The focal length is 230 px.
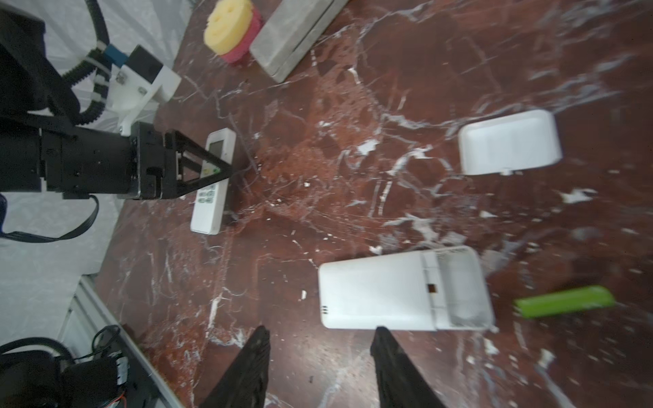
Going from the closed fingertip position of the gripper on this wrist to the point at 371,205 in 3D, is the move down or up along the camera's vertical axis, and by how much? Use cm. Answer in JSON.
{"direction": "up", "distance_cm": 5.1}

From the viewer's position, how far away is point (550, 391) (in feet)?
0.459

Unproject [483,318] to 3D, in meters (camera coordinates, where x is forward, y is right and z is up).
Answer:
(0.155, 0.112, -0.071)

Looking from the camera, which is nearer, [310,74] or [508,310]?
[508,310]

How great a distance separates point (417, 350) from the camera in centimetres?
17.9

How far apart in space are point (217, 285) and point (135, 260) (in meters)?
0.245

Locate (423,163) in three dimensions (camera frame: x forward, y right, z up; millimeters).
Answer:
(208, 95, 36)

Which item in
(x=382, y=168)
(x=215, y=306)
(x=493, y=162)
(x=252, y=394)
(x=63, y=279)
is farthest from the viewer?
(x=63, y=279)

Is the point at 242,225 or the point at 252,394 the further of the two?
the point at 242,225

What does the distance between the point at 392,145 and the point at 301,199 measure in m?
0.113

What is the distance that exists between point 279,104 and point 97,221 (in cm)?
55.4

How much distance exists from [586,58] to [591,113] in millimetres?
42

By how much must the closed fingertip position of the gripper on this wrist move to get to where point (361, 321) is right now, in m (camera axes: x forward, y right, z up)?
(0.095, 0.036, -0.039)

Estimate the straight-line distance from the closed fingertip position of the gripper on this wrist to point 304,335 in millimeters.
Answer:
152

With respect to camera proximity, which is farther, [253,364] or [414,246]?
[414,246]

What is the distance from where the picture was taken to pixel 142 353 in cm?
35.6

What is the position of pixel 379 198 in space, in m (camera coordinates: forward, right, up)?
(0.221, 0.059, 0.006)

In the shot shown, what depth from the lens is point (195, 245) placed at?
350 millimetres

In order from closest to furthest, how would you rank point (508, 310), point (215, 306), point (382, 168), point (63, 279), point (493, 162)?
point (508, 310)
point (493, 162)
point (382, 168)
point (215, 306)
point (63, 279)

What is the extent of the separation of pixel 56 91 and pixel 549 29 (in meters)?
0.392

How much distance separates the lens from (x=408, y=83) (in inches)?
9.16

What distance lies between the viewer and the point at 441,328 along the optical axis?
0.534 feet

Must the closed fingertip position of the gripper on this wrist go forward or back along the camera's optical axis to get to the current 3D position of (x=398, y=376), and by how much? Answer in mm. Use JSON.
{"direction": "back", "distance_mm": 28}

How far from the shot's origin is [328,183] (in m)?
0.254

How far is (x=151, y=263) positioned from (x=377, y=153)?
1.356ft

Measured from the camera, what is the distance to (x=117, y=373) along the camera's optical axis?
13.29 inches

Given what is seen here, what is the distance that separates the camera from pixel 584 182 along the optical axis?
153 millimetres
